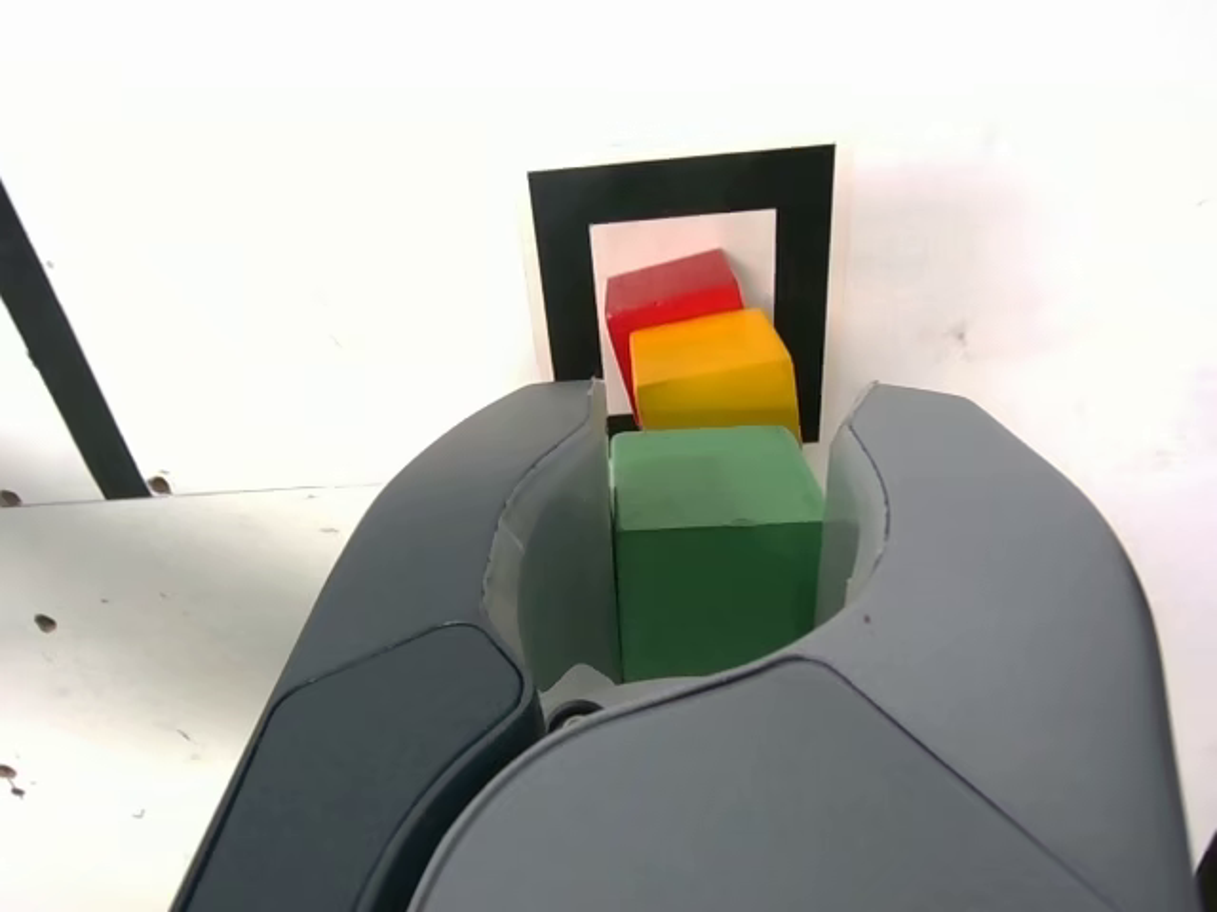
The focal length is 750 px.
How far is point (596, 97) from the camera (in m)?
0.226
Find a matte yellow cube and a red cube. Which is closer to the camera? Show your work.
Matte yellow cube: pixel (708, 371), depth: about 18.9 cm
Red cube: pixel (691, 285), depth: about 22.4 cm
Comparison: 18.9 < 22.4
Answer: matte yellow cube
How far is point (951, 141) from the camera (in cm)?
23.1
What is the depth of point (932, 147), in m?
0.232
